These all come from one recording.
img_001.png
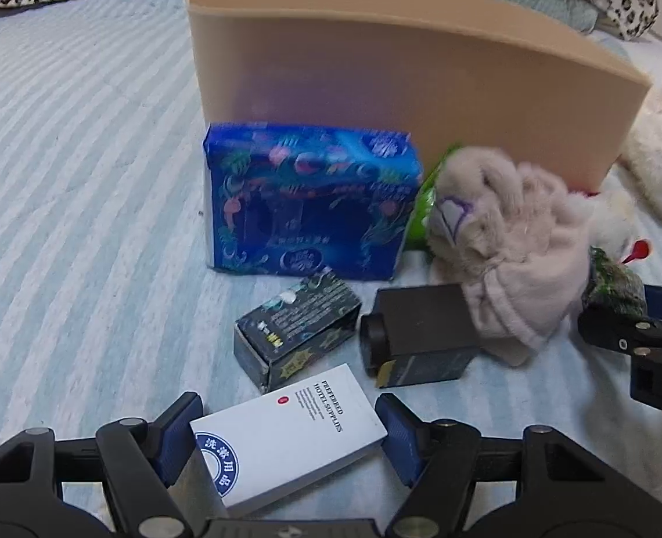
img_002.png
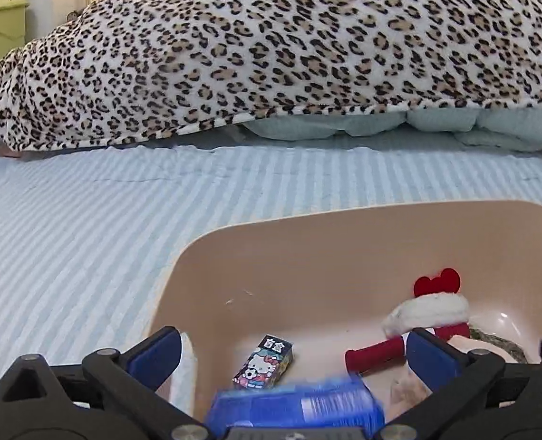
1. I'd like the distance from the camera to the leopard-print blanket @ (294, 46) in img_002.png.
502 millimeters
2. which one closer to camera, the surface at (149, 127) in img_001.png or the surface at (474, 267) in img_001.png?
the surface at (474, 267) in img_001.png
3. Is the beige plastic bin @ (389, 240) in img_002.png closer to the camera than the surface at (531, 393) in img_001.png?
nope
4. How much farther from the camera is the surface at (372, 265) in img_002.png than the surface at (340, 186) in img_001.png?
78 millimeters
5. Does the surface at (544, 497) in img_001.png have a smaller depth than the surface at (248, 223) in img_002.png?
yep
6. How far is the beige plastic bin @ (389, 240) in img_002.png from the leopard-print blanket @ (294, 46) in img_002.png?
387 millimeters
